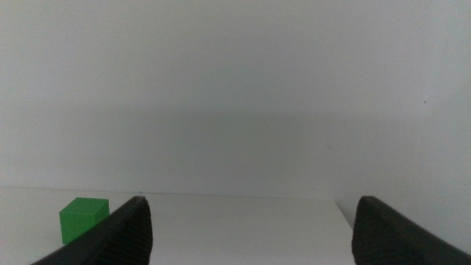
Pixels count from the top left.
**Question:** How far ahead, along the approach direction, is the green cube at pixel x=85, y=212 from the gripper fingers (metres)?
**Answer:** 0.307 metres

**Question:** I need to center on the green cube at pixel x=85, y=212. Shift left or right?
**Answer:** left

